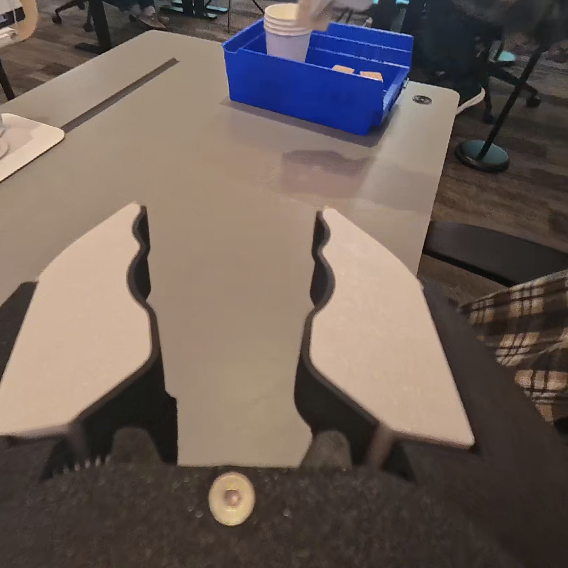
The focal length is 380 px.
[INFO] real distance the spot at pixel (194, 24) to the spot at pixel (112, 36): 0.69 m.
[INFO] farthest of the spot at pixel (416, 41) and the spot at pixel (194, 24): The spot at pixel (194, 24).
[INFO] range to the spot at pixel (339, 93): 0.58 m.
